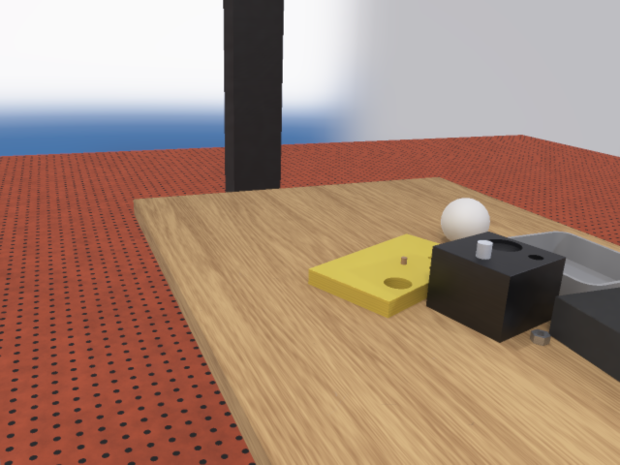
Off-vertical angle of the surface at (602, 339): 0°
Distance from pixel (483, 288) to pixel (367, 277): 136 millimeters
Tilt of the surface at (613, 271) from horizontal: 90°
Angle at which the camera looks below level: 19°
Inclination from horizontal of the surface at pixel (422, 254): 0°
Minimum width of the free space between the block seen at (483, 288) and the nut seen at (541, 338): 11 millimeters
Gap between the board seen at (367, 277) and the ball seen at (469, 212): 40 millimeters
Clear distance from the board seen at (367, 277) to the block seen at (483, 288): 11 millimeters
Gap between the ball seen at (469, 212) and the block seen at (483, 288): 118 millimeters
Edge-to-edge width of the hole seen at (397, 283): 31 millimeters
